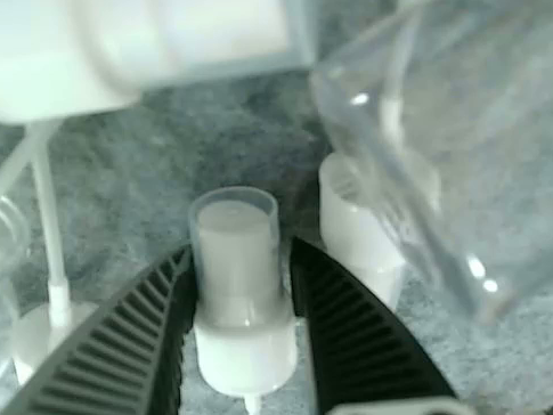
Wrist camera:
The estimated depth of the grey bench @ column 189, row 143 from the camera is 0.105 m.
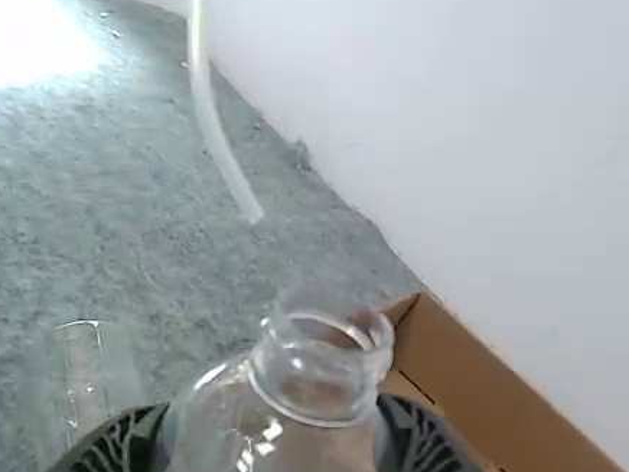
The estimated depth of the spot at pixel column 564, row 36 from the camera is 0.483 m.
